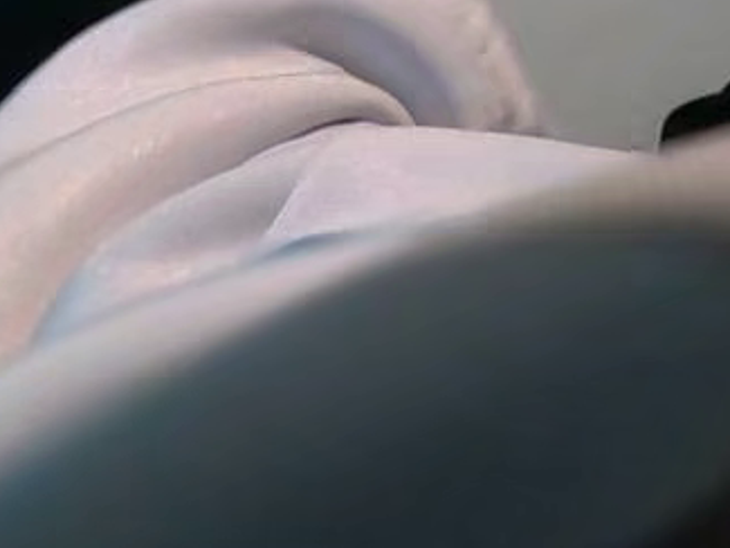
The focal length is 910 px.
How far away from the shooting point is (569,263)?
110mm

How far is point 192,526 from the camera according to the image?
93 millimetres

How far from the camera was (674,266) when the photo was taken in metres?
0.114

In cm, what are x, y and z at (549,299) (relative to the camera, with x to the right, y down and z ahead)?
(2.2, 0.3, 10.9)

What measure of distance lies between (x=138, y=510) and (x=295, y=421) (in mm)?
19

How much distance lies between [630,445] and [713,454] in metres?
0.012

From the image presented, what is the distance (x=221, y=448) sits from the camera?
9.4 cm

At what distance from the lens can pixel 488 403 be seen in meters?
0.105

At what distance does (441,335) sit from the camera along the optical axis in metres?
0.105

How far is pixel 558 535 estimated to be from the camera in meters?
0.106

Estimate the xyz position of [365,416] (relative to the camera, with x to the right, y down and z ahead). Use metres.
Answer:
(0.000, 0.016, 0.102)

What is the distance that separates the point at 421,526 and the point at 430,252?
1.24 inches

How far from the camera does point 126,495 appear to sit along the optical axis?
0.309 feet

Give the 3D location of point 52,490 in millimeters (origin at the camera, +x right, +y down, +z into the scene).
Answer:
(-39, 27, 111)

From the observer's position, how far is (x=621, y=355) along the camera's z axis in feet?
0.358

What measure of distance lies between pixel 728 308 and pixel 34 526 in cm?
8.9

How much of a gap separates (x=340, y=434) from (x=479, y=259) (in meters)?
0.026
